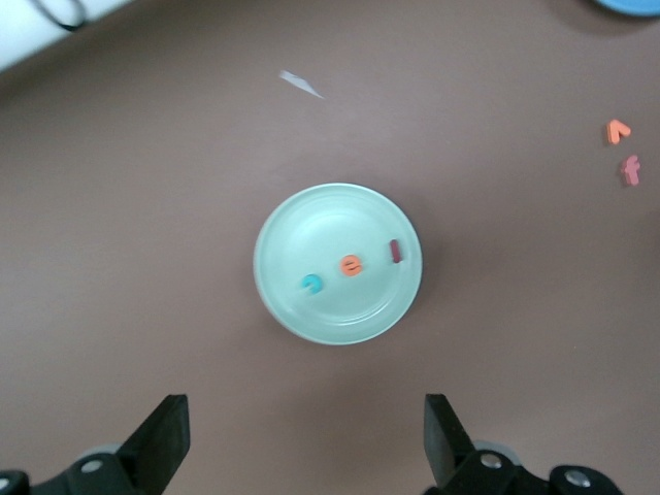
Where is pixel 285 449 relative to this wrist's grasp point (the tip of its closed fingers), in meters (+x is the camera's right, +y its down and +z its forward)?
(-0.056, 0.210, 0.385)

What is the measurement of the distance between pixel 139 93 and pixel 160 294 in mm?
248

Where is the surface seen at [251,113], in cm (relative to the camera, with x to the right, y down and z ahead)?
(-9.7, -16.3, 47.1)

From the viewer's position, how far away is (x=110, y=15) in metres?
0.458

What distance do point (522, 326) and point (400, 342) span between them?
0.156 meters

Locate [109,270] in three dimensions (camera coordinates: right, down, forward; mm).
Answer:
(-288, 24, 512)

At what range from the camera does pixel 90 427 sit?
55.5cm

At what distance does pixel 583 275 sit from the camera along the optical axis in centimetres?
49.2

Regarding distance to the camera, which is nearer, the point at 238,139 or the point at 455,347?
the point at 238,139

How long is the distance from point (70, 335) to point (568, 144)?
67.5cm

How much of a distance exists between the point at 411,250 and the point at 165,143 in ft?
1.060

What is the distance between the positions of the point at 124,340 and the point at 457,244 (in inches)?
17.76

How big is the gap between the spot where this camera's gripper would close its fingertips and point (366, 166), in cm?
35.7

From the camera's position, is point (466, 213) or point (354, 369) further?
point (354, 369)

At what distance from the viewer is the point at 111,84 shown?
0.471m

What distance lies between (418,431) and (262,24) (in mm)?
546

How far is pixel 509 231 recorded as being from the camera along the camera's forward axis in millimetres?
486

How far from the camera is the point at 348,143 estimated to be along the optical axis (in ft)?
1.553

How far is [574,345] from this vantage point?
0.508 m

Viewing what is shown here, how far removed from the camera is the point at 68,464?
56.7cm

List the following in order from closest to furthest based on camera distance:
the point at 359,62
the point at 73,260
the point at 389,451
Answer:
the point at 359,62
the point at 73,260
the point at 389,451

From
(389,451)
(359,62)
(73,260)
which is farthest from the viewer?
(389,451)

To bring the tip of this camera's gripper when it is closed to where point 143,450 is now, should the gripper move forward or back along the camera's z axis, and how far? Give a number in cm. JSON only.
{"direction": "back", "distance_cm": 5.0}

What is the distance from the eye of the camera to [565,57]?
17.63 inches

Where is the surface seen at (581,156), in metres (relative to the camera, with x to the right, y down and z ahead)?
(0.292, -0.113, 0.467)

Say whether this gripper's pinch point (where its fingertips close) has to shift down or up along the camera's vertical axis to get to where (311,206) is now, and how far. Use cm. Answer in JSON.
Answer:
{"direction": "up", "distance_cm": 11.6}
